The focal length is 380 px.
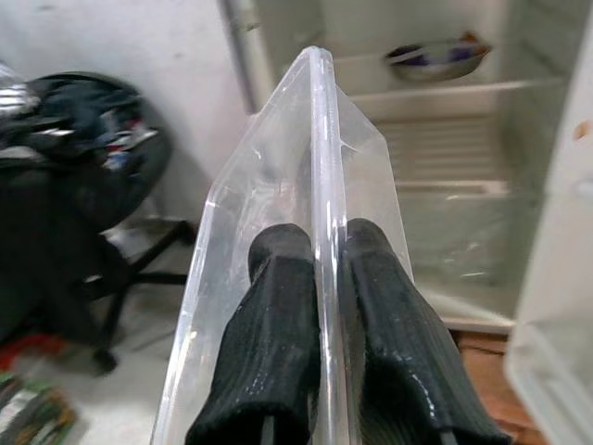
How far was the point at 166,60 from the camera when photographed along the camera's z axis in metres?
1.019

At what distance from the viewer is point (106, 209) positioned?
83.8 centimetres

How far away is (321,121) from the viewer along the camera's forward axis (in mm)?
110

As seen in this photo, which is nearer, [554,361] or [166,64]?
[554,361]

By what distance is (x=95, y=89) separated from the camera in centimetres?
100.9

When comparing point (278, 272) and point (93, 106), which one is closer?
point (278, 272)

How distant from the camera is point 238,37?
473mm

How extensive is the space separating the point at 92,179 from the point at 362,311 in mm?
907

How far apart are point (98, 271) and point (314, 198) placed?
0.860 m

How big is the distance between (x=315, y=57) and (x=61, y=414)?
1.059 meters

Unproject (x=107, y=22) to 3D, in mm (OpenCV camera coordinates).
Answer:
(-507, -522, 1009)

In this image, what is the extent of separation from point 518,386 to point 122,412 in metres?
0.856

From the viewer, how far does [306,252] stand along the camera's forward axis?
77 mm

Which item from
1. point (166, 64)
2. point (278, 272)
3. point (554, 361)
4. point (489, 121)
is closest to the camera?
point (278, 272)

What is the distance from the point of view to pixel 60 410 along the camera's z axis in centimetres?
87.2

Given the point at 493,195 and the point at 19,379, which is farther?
the point at 19,379

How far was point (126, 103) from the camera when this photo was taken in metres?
1.030

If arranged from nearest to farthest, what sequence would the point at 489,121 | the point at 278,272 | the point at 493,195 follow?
1. the point at 278,272
2. the point at 493,195
3. the point at 489,121

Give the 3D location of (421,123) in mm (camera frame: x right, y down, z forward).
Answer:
(267, -199, 802)

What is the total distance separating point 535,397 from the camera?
0.481 meters

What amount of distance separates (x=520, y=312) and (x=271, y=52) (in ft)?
1.572

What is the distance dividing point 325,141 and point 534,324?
0.494m

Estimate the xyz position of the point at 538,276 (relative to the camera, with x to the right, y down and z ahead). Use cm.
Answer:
(27.4, 6.8, 42.2)
